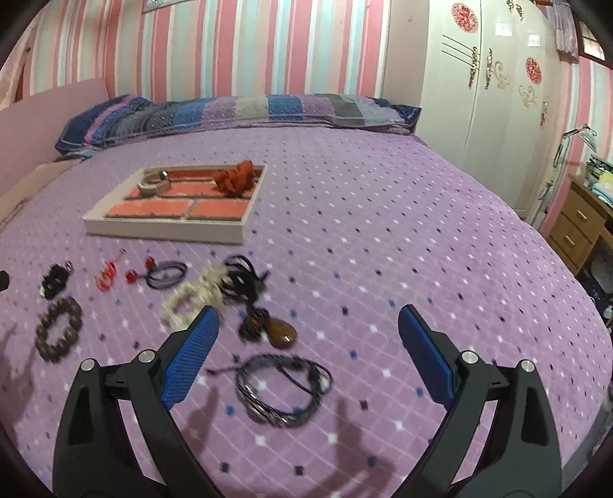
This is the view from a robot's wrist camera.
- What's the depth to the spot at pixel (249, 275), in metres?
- 0.226 m
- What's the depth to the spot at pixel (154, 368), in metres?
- 0.061 m
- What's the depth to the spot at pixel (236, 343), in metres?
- 0.203 m
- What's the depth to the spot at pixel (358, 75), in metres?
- 1.421 m
